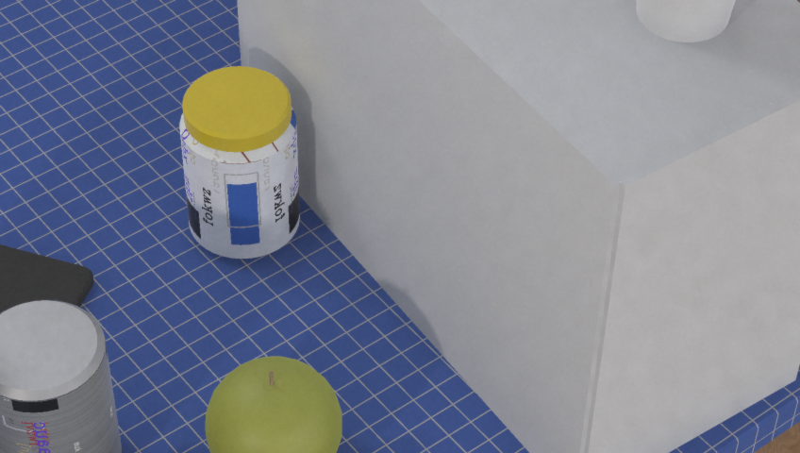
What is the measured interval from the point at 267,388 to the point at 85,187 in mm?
285

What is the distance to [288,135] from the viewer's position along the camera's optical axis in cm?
119.7

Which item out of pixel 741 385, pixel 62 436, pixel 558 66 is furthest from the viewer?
pixel 741 385

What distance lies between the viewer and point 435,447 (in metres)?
1.15

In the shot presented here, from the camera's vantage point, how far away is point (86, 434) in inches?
42.04

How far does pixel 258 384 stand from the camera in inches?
42.60

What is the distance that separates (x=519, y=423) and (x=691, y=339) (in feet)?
0.42

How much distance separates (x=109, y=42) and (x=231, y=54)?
9.2 cm

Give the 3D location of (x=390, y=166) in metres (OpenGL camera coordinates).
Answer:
(-0.006, 0.036, -1.148)

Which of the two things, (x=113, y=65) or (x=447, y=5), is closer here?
(x=447, y=5)

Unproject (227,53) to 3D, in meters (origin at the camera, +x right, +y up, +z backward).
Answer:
(-0.128, 0.128, -1.396)

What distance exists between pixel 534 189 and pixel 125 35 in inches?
19.97

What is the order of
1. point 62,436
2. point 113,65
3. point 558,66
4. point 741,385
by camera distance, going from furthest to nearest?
1. point 113,65
2. point 741,385
3. point 62,436
4. point 558,66

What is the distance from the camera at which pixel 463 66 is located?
1.01 m

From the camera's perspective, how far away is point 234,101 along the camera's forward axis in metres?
1.19

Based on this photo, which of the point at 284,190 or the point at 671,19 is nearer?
the point at 671,19

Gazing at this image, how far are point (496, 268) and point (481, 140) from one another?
87 mm

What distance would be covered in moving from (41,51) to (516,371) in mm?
487

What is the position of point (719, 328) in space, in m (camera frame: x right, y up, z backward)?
(0.183, -0.059, -1.082)

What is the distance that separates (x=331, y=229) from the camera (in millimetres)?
1269

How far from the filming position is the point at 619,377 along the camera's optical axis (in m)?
1.05

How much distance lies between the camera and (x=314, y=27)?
3.805 feet
